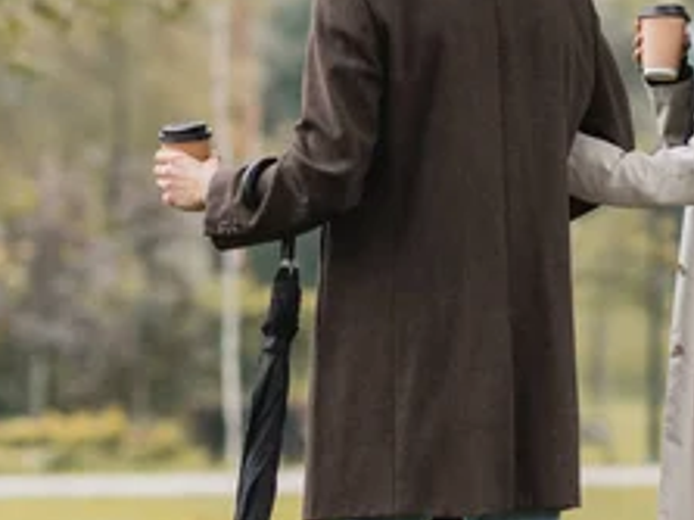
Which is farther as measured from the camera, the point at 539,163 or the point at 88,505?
the point at 88,505

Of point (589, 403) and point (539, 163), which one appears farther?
point (589, 403)

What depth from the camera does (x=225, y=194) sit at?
480cm

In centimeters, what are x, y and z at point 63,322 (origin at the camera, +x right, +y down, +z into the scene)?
(-344, 76, 3293)

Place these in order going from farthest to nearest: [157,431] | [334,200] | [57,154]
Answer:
1. [57,154]
2. [157,431]
3. [334,200]

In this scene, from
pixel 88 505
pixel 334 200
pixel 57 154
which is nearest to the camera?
pixel 334 200

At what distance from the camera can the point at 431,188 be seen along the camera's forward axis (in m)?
4.70

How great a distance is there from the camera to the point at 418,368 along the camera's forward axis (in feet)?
15.3

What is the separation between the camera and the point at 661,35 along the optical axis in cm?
513

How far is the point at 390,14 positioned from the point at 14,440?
28.2 meters

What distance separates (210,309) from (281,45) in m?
12.1

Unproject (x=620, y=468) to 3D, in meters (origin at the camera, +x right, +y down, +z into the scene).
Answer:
(3.13, 2.38, 30.71)

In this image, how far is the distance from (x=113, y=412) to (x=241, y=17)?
29.5 ft

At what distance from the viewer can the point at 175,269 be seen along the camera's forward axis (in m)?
34.4

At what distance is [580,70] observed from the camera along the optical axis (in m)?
4.91

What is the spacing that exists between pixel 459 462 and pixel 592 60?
0.81 metres

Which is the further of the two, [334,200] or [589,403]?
[589,403]

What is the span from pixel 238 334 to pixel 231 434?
65.1 inches

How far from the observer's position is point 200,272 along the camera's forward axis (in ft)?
133

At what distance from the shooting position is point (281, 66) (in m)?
46.3

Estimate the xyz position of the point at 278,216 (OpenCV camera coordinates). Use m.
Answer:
(-0.12, -0.08, 4.66)

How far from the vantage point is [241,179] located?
4771 millimetres

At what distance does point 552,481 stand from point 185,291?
29.6 meters
